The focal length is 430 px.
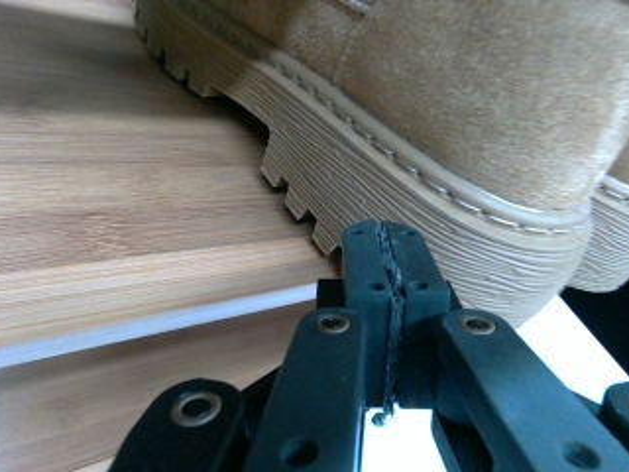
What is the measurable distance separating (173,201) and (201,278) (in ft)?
0.11

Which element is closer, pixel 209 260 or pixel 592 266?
pixel 209 260

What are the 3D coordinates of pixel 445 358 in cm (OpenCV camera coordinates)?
(2.2, 2.1, 7.1)

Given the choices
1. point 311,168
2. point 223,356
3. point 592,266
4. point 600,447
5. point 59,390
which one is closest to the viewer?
point 600,447

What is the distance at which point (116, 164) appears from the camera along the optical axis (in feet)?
0.48

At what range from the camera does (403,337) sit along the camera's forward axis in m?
0.08

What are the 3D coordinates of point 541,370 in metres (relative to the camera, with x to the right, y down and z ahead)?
(0.033, 0.019, 0.059)

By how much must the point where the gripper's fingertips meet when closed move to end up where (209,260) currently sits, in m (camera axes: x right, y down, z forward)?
(-0.048, 0.000, 0.016)

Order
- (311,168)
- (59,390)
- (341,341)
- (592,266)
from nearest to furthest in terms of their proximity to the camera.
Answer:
(341,341), (311,168), (592,266), (59,390)

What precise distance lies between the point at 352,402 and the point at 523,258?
8.9 cm

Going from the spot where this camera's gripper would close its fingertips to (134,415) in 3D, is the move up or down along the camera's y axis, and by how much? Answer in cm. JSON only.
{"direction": "down", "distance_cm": 10.2}

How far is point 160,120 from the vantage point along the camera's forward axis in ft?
0.56

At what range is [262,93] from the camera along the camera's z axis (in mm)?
156

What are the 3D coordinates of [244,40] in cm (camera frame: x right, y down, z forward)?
(-2.6, -7.3, 16.0)

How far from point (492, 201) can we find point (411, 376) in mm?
61

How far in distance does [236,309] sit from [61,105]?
3.92 inches

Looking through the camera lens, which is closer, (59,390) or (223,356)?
(59,390)

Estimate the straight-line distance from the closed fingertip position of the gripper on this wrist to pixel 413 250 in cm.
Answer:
2.1

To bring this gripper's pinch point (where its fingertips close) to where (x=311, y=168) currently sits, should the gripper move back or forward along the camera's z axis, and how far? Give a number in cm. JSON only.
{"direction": "forward", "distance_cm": 3.5}

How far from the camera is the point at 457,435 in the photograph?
0.239 feet

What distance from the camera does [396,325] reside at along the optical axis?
80mm

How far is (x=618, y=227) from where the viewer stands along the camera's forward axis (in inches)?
6.70

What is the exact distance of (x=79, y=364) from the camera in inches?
10.82

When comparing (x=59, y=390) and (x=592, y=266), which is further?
(x=59, y=390)

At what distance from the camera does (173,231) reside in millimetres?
134

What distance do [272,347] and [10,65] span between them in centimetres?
23.7
